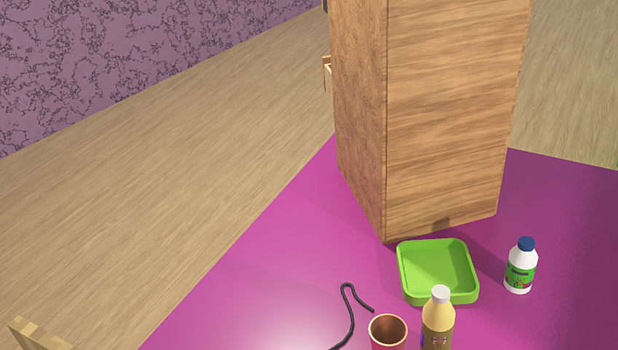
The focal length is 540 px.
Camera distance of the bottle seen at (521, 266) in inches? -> 40.1 inches.
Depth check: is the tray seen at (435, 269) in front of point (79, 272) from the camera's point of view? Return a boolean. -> True
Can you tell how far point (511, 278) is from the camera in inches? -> 41.5 inches.
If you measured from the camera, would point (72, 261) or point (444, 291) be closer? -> Point (444, 291).
